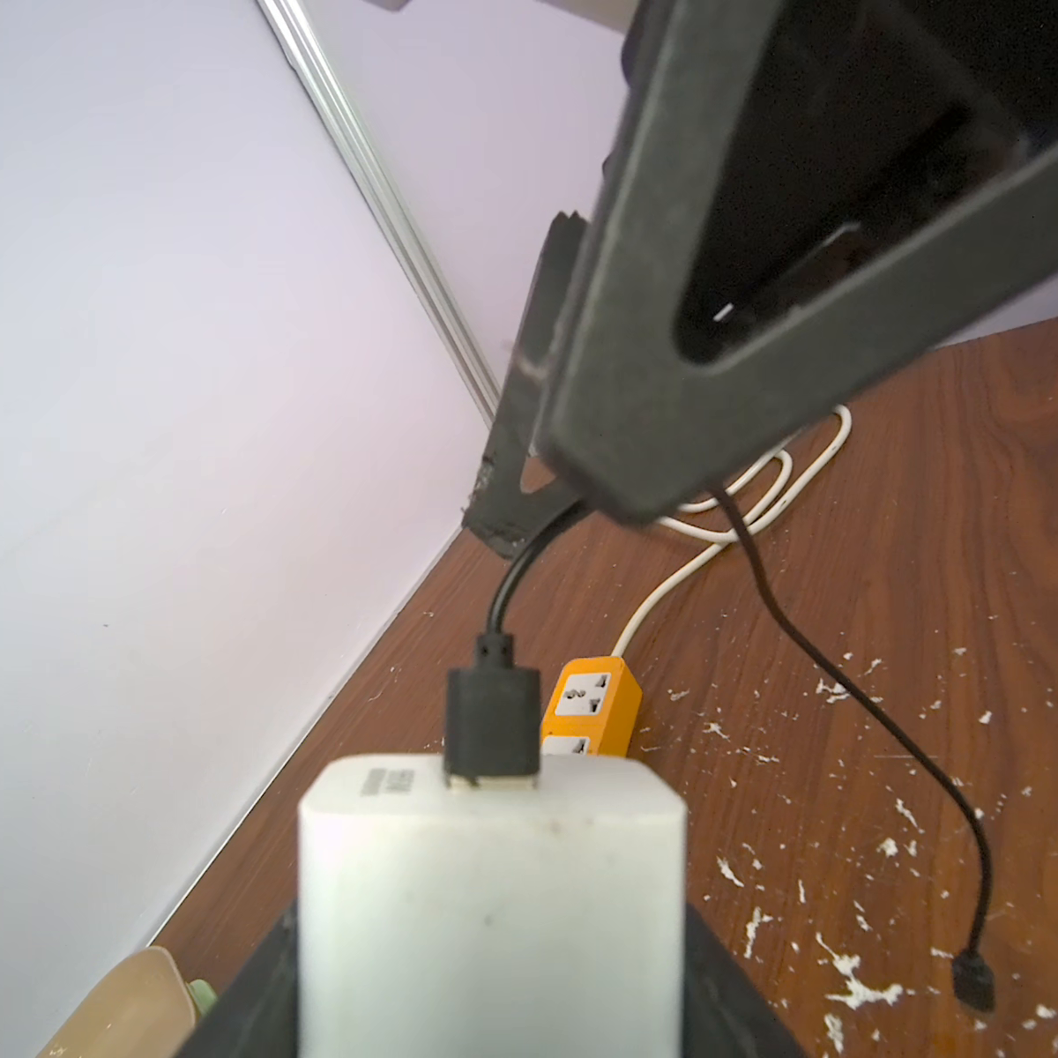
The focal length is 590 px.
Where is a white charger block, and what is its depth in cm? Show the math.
Position in the image: (492, 909)
Endpoints: (299, 906), (682, 906)
Apparent span = 682 - 299 = 383 px
Actual span ≈ 4.4 cm
Depth = focal length * actual span / apparent span = 590 * 4.4 / 383 = 6.8 cm
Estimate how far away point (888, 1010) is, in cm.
23.0
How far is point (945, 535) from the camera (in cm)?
37.6
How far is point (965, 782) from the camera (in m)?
0.27
